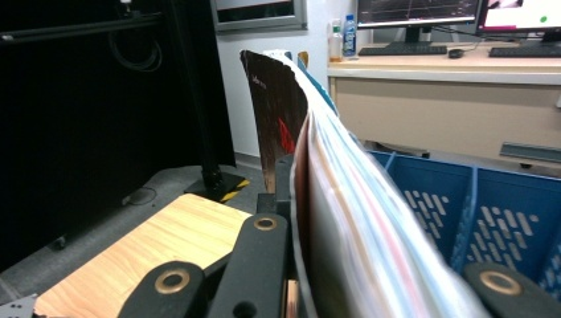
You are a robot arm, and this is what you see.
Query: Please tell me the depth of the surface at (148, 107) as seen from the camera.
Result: 1700 mm
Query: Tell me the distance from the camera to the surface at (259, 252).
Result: 63 mm
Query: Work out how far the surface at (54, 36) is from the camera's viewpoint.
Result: 1133 mm
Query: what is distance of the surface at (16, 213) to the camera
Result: 1255 mm
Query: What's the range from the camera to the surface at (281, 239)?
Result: 68 mm
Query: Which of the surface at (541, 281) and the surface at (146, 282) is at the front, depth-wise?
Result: the surface at (146, 282)
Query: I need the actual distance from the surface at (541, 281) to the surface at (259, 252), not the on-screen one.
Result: 389 mm
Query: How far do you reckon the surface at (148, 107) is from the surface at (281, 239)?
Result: 1835 mm
